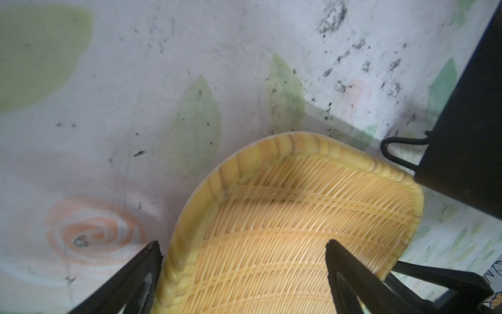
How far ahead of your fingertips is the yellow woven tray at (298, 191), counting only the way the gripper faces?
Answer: 0.026 metres ahead.
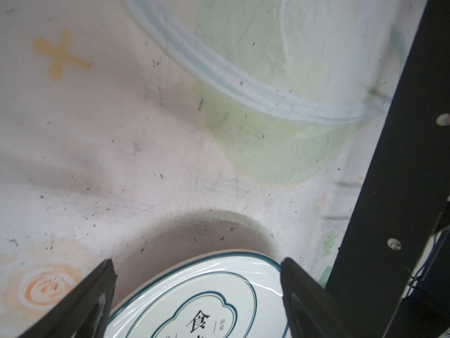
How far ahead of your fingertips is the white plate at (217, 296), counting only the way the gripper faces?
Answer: 0.041 metres ahead.
